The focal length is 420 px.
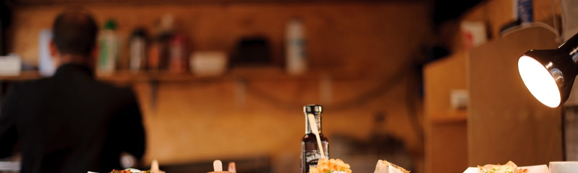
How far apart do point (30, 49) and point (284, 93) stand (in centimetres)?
182

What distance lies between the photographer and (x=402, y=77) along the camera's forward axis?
9.82 feet

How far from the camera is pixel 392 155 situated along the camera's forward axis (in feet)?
8.99

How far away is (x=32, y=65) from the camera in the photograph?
2.78 meters

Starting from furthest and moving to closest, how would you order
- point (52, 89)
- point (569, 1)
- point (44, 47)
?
point (44, 47) → point (52, 89) → point (569, 1)

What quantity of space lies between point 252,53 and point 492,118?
170 cm

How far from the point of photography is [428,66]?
222 centimetres

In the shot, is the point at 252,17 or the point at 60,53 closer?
the point at 60,53

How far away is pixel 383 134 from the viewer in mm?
2973

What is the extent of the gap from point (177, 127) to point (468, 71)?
212cm

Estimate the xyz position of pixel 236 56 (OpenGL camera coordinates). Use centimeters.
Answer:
(-36, 20, -285)

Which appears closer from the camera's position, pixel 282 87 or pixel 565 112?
pixel 565 112

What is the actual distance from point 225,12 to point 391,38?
47.1 inches

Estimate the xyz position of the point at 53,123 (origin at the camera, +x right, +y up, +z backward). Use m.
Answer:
(-0.84, -0.13, -1.51)

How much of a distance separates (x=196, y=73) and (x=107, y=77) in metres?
0.57

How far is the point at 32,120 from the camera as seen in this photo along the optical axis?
4.96 feet

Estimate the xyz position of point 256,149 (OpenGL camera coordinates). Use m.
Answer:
(-0.23, -0.45, -3.00)

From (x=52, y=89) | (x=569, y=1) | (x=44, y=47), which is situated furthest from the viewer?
(x=44, y=47)

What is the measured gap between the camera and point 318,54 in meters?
3.01

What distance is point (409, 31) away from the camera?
301 cm

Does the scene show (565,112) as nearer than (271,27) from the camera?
Yes

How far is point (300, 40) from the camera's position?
274 centimetres

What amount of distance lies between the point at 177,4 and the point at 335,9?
3.69 ft
